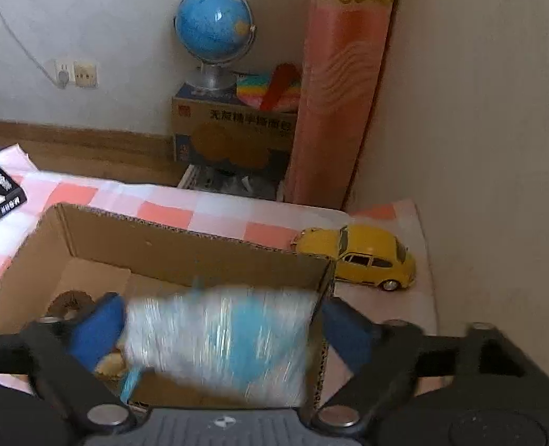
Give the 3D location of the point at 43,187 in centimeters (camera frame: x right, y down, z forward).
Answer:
(-26.4, -4.0, 39.5)

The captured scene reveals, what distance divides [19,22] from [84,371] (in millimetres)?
1445

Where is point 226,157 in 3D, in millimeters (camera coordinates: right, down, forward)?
(-129, -175, 1039)

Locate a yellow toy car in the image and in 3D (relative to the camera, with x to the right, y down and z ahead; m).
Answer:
(359, 257), at (0.074, 0.029, 0.333)

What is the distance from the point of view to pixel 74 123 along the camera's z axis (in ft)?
4.249

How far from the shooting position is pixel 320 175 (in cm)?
84.2

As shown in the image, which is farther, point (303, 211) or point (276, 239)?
point (303, 211)

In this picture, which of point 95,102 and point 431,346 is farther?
point 95,102

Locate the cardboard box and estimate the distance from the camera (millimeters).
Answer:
[154, 250], 298 millimeters

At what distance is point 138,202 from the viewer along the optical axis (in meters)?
0.393

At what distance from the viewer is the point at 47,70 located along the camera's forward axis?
1.143m

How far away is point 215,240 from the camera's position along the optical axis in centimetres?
28.1

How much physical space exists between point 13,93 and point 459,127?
1.515 m

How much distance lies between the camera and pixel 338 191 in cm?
88.1

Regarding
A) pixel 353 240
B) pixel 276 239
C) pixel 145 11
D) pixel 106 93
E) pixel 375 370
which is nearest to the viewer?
pixel 375 370

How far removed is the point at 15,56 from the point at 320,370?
4.829ft

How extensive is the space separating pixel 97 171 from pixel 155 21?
1.806 feet

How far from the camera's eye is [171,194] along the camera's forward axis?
412 millimetres

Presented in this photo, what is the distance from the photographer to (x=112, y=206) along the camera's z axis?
1.253 ft
